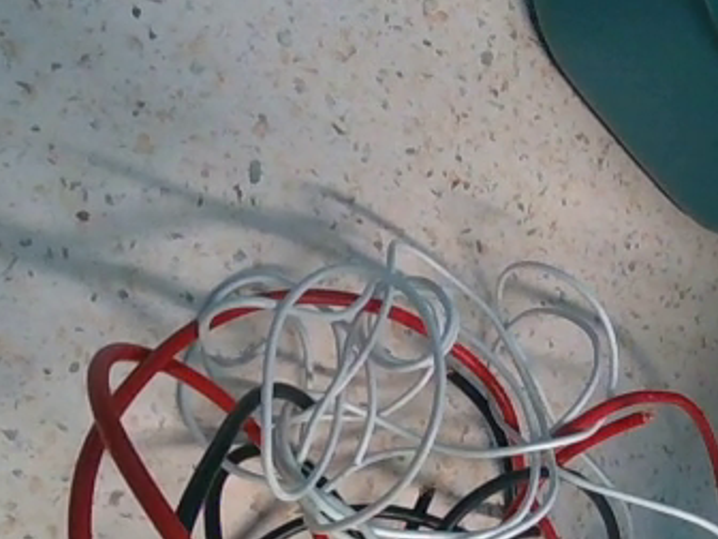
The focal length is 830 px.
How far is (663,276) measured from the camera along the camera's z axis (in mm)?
282

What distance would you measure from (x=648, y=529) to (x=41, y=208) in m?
0.212

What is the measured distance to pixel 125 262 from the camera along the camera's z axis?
174 mm

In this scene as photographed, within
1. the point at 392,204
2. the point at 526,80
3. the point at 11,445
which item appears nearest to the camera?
the point at 11,445

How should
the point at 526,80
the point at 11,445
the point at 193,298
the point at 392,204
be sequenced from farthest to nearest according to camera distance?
the point at 526,80, the point at 392,204, the point at 193,298, the point at 11,445

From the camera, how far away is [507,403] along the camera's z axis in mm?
222

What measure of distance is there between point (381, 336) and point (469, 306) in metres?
0.032

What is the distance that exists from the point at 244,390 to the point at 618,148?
15.5cm

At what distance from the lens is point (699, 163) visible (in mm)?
248

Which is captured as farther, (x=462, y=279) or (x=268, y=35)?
(x=462, y=279)

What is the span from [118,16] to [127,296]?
0.191 feet

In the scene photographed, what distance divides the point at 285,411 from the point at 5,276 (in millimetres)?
61

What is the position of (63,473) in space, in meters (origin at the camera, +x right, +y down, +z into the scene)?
(-0.058, 0.040, 0.162)

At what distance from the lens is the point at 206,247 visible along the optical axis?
185mm

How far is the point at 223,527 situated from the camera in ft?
0.593

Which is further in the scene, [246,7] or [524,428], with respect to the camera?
[524,428]

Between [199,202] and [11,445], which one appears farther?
[199,202]

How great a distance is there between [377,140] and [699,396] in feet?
0.521

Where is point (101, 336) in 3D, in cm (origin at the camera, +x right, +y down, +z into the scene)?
(-5.2, 1.4, 17.0)

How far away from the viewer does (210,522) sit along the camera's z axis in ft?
0.570

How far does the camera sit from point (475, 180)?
0.234 meters

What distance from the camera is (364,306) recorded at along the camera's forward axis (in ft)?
0.630

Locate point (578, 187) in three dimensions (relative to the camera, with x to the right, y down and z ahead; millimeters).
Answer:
(68, -25, 259)
